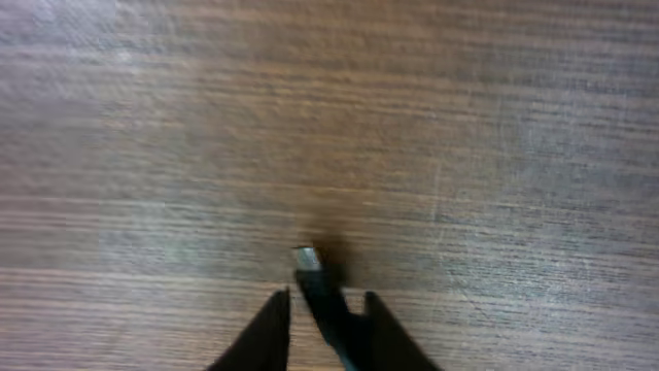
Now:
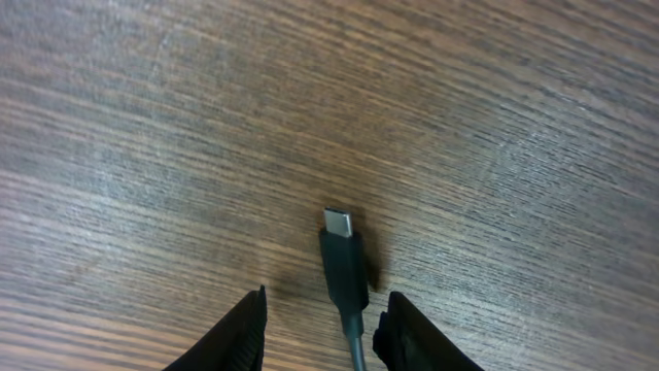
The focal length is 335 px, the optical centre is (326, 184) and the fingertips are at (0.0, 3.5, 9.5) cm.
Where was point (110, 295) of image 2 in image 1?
[143, 356]
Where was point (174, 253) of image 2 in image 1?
[186, 308]
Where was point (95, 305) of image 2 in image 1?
[132, 367]
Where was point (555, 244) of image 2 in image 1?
[533, 228]
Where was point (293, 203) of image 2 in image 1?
[273, 244]
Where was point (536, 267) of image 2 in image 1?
[522, 253]
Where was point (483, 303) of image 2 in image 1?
[481, 297]
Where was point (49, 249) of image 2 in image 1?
[84, 326]
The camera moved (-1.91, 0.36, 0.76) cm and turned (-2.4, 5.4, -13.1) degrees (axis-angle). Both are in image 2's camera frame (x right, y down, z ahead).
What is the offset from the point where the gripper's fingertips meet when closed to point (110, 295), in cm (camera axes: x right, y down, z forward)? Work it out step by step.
Match in image 1: (143, 356)
Lens distortion: small
Corrected for the turn = (143, 356) rotated by (2.4, -5.4, 13.1) degrees = (69, 298)
Shift in x = 69 - 110 = -41 px
Pixels from centre = 69 - 326 = -257 px
Depth = (focal length * move right - pixels from centre * move ahead) / shift = (335 * (-1.91) - (-257) * 0.76) / (-41) = (-639.85 - (-195.32)) / (-41) = -444.53 / (-41) = 10.8 cm
Right of the camera = (x - centre x) * depth / focal length = (110 - 326) * 10.8 / 335 = -7.0 cm
Down from the camera = (y - centre y) * depth / focal length = (295 - 184) * 10.8 / 335 = 3.6 cm
From the fingertips = (right, down, depth) - fingertips = (-7.0, 3.6, 10.8) - (0.0, 3.5, 9.5) = (-7.0, 0.1, 1.3) cm
Between the fingers? no
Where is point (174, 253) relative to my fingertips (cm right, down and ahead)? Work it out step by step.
Match in image 1: (186, 308)
Lens distortion: small
Corrected for the turn = (186, 308) rotated by (2.4, -5.4, 13.1) degrees = (125, 258)
Shift in x = 125 - 174 = -49 px
Pixels from centre = 125 - 326 = -201 px
Depth = (focal length * move right - pixels from centre * move ahead) / shift = (335 * (-1.91) - (-201) * 0.76) / (-49) = (-639.85 - (-152.76)) / (-49) = -487.09 / (-49) = 9.9 cm
Right of the camera = (x - centre x) * depth / focal length = (174 - 326) * 9.9 / 335 = -4.5 cm
Down from the camera = (y - centre y) * depth / focal length = (253 - 184) * 9.9 / 335 = 2.0 cm
From the fingertips = (right, down, depth) - fingertips = (-4.5, 2.0, 9.9) - (0.0, 3.5, 9.5) = (-4.5, -1.5, 0.4) cm
Between the fingers? maybe
